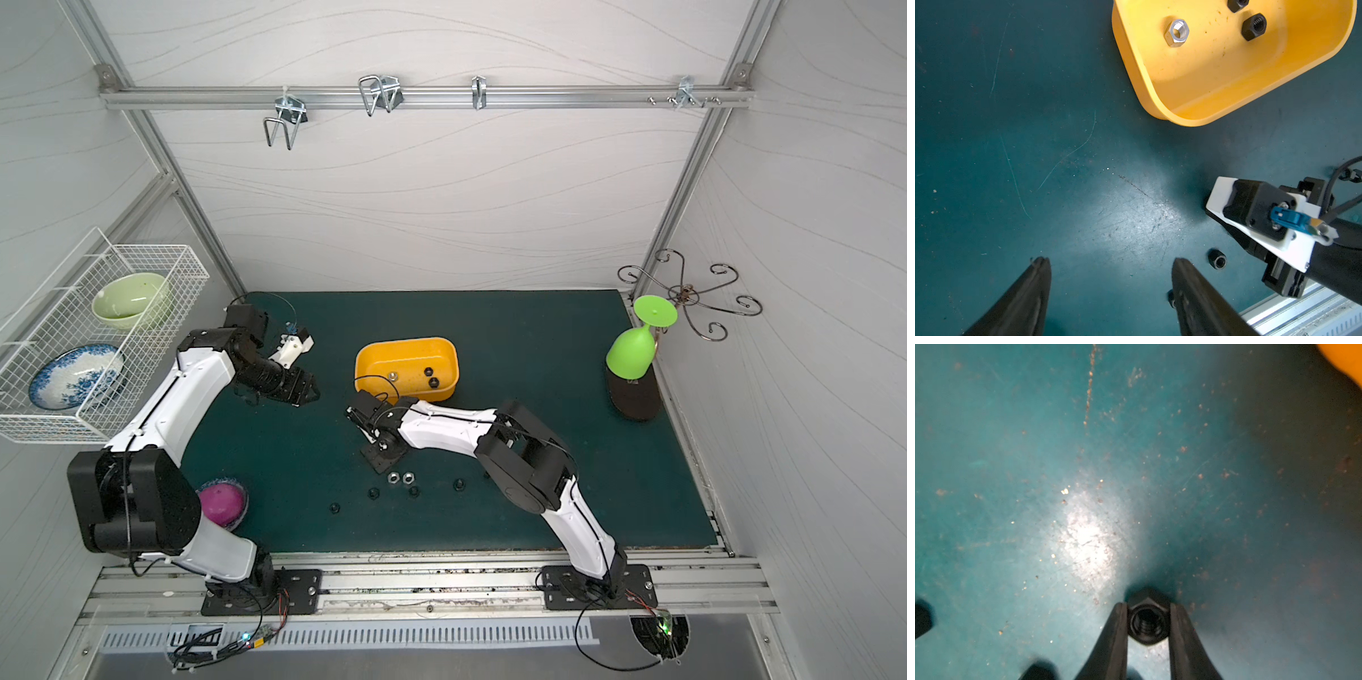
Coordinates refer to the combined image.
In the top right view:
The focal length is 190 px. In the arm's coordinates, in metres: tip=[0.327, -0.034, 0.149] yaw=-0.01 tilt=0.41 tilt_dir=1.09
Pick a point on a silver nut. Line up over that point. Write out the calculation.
Silver nut: pixel (1177, 32)
Where the gripper would land: (1090, 193)
Error right in the picture ≈ 0.106 m
Error up in the picture ≈ 0.179 m
Picture right, in the arm's axes = (cos(yaw), sin(yaw)) = (cos(-0.01), sin(-0.01)) = (1.000, -0.010)
Picture up, in the arm's axes = (-sin(yaw), cos(yaw)) = (0.010, 1.000)
Move = error right × picture right + error up × picture up = 0.106 × (1.000, -0.010) + 0.179 × (0.010, 1.000) = (0.108, 0.178) m
Goal = tip + move = (0.327, -0.034) + (0.108, 0.178) = (0.435, 0.144) m
Distance to move = √(0.108² + 0.178²) = 0.208 m
Lined up before the move (within 0.02 m)? 0.208 ≥ 0.02, so no
